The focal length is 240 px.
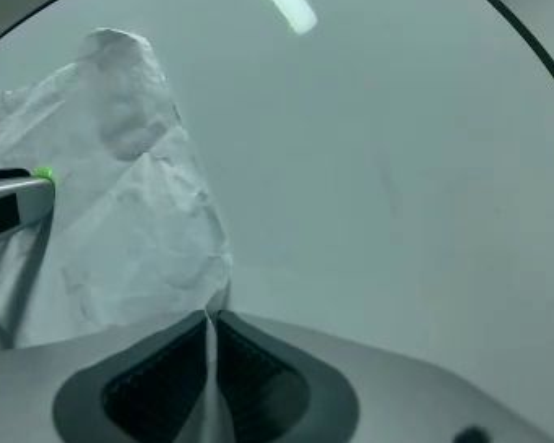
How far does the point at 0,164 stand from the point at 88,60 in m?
0.125

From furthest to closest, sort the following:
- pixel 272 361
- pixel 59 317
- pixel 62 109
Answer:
pixel 62 109, pixel 59 317, pixel 272 361

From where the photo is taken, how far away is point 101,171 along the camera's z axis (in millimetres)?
125

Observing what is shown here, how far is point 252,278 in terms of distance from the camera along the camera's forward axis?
4.49 inches

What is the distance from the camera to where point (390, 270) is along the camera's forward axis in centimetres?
11.8

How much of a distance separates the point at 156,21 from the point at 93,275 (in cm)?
21.2

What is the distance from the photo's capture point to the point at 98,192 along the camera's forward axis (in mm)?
121

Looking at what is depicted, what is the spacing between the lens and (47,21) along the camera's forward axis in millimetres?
163

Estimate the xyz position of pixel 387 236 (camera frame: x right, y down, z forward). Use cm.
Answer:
(5.4, 0.8, 12.1)

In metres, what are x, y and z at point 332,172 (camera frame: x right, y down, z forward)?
(0.029, -0.024, 0.126)

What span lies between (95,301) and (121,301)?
0.016 m

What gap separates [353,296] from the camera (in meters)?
0.115

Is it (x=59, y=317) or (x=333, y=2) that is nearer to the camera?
(x=59, y=317)

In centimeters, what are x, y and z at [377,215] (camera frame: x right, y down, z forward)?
(5.0, -0.3, 12.3)

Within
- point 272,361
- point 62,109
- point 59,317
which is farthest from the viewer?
point 62,109

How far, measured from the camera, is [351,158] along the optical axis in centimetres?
12.8

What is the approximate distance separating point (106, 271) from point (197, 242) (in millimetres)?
55

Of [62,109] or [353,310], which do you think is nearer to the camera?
[353,310]

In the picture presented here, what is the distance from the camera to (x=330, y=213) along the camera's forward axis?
12.2 cm

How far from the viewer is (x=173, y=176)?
4.82 inches

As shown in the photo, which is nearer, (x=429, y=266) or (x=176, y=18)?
(x=429, y=266)

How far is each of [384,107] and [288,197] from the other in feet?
0.261

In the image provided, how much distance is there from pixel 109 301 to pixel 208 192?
81 mm
